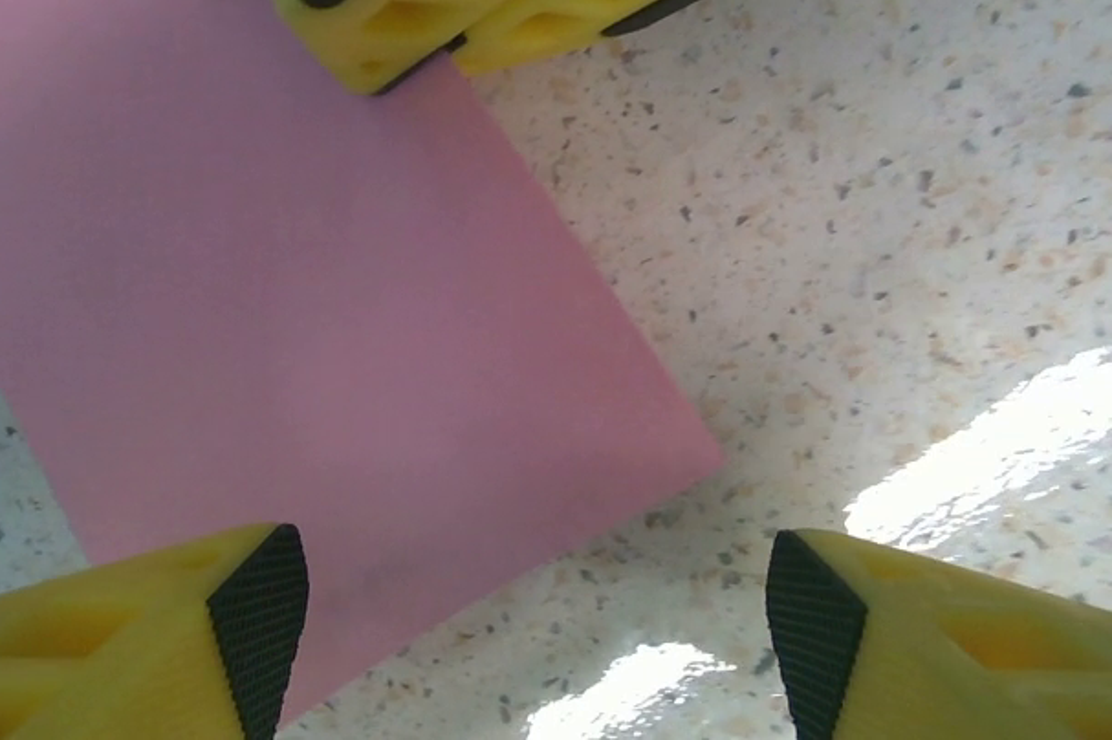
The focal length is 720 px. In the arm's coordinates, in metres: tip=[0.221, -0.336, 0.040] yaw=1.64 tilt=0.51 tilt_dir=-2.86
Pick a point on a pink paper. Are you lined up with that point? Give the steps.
Pink paper: at (259, 292)
Spot straight below the gripper: (556, 504)
Error right in the image ≈ -0.055 m
Error up in the image ≈ 0.037 m
Image right, in the arm's axes = (cos(yaw), sin(yaw)) = (cos(1.64), sin(1.64)) = (-0.069, 0.998)
Image up, in the arm's axes = (-sin(yaw), cos(yaw)) = (-0.998, -0.069)
Move = error right × image right + error up × image up = -0.055 × (-0.069, 0.998) + 0.037 × (-0.998, -0.069) = (-0.033, -0.057) m
Target = tip + move = (0.221, -0.336) + (-0.033, -0.057) = (0.188, -0.393) m
Length of the move = √((-0.033)² + (-0.057)²) = 0.066 m
Lined up (within 0.02 m)? 0.066 ≥ 0.02, so no
